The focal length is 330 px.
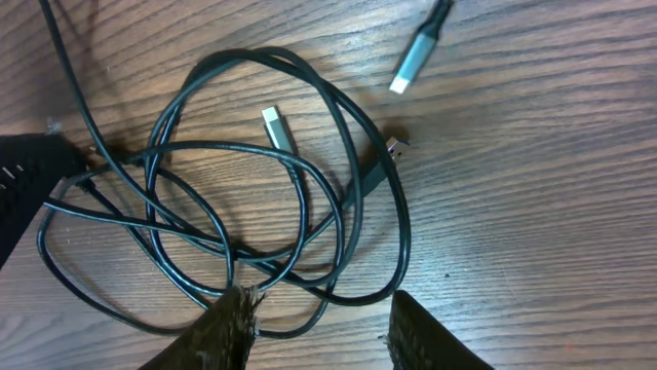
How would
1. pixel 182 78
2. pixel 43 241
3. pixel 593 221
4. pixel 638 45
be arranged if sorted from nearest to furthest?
pixel 638 45 < pixel 593 221 < pixel 182 78 < pixel 43 241

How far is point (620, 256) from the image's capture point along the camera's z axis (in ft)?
0.532

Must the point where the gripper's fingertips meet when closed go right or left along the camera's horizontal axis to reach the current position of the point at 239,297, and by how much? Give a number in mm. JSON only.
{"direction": "left", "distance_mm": 21}

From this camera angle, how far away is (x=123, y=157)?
0.215 metres

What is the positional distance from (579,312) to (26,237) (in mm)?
397

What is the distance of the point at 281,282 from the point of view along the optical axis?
221 millimetres

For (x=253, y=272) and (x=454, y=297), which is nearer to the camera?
(x=454, y=297)

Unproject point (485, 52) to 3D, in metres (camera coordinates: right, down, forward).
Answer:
(0.071, -0.058, 0.147)

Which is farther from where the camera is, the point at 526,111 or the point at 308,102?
the point at 308,102

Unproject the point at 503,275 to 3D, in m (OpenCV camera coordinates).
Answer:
(0.097, 0.051, 0.181)

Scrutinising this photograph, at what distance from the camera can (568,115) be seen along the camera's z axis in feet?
0.483

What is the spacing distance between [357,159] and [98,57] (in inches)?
6.58

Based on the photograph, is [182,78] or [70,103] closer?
[182,78]

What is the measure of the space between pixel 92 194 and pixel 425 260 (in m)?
0.228

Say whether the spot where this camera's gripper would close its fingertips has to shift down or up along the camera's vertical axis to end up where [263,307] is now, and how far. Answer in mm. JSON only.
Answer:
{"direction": "down", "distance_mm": 52}

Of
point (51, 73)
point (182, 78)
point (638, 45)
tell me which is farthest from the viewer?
point (51, 73)

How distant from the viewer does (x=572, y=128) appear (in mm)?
149

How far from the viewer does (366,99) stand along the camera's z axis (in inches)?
6.56

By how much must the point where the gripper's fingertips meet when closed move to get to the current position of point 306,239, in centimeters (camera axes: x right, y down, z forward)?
(-1.1, -0.1, 10.2)

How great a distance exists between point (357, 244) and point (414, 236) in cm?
3.3

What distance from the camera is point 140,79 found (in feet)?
0.639

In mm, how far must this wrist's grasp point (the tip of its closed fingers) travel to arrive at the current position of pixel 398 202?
85

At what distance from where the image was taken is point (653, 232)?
155mm

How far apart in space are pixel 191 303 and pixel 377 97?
203 millimetres

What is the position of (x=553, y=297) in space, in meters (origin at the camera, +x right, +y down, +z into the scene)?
(0.123, 0.062, 0.178)

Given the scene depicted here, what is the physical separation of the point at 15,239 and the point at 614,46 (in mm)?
274

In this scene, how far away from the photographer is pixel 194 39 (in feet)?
0.584
